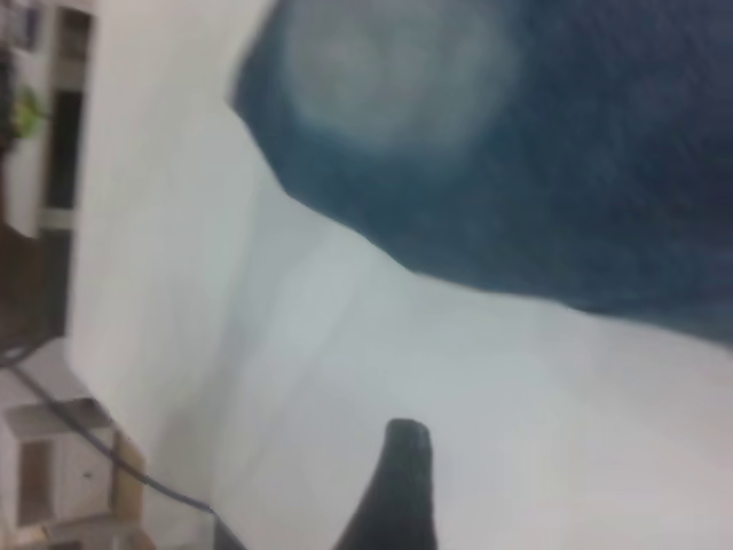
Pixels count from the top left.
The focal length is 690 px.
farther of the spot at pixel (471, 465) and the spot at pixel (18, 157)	The spot at pixel (18, 157).
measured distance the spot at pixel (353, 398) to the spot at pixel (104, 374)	45 cm.
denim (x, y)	(551, 148)
